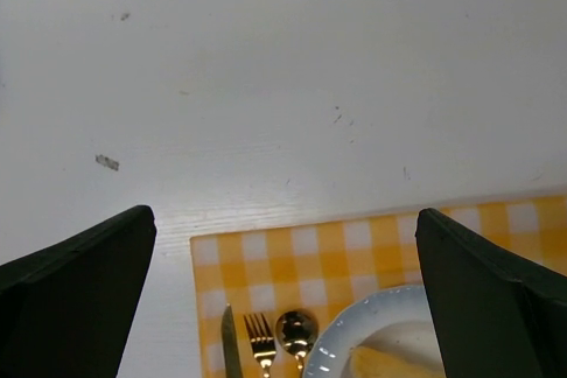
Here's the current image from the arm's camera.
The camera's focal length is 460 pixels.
the white plate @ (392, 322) camera range:
0.401 m
the white plate lateral offset from the jaws:
right 0.086 m
